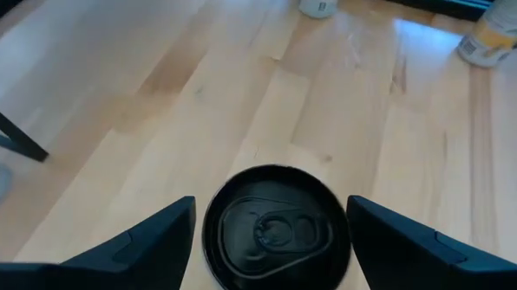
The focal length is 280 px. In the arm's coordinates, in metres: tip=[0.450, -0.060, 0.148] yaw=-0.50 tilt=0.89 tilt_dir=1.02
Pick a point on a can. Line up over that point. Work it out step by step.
Can: at (487, 46)
Spot straight below the gripper: (267, 208)
Offset right in the image ~ 0.302 m
Offset up in the image ~ 0.258 m
Image right, in the arm's axes = (cos(yaw), sin(yaw)) = (cos(-0.50), sin(-0.50)) = (0.878, -0.479)
Image up, in the arm's axes = (-sin(yaw), cos(yaw)) = (0.479, 0.878)
Move = offset right * image right + offset up * image up = 0.302 * (0.878, -0.479) + 0.258 * (0.479, 0.878) = (0.389, 0.082) m
New position = tip + move = (0.450, -0.060) + (0.389, 0.082) = (0.839, 0.022) m
Length of the move = sqrt(0.389**2 + 0.082**2) = 0.398 m
Lined up already (within 0.02 m)? 0.398 >= 0.02, so no
